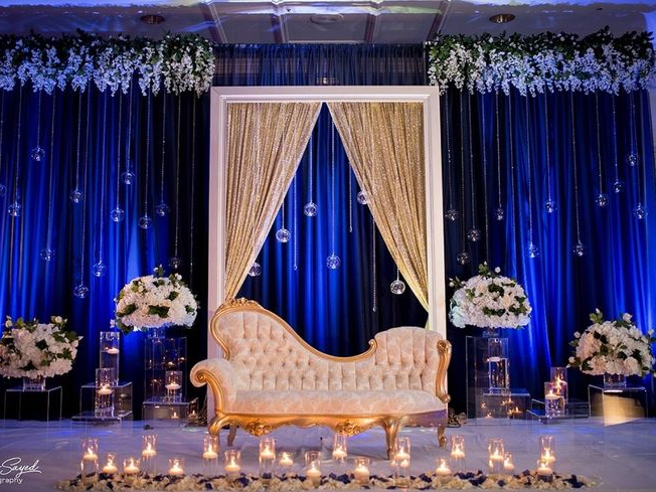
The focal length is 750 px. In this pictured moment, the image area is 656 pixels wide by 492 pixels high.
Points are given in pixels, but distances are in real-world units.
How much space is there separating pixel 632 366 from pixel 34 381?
5.43m

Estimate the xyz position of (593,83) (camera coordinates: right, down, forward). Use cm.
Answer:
(264, -162, 751)

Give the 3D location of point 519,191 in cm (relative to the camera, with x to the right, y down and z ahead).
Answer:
(190, -54, 749)

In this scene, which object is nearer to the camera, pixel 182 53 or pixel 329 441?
pixel 329 441

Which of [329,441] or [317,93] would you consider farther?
[317,93]

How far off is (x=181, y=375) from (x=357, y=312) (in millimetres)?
1791

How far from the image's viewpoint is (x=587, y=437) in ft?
19.9

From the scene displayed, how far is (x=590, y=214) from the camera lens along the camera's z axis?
757cm

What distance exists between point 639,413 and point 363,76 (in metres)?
4.10

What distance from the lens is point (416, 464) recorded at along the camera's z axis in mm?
4958

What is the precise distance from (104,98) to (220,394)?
362 centimetres

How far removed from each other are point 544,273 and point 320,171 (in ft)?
8.02

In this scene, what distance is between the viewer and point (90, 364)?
731 centimetres

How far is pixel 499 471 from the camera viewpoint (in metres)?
4.42

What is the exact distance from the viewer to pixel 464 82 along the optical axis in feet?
24.8

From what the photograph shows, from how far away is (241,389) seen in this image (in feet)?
18.3

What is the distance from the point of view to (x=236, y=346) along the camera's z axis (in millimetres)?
5909

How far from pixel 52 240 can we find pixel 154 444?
3.70 meters

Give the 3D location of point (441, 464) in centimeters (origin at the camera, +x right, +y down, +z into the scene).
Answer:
(67, 128, 444)

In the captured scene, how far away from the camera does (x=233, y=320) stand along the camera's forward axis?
6.00 meters
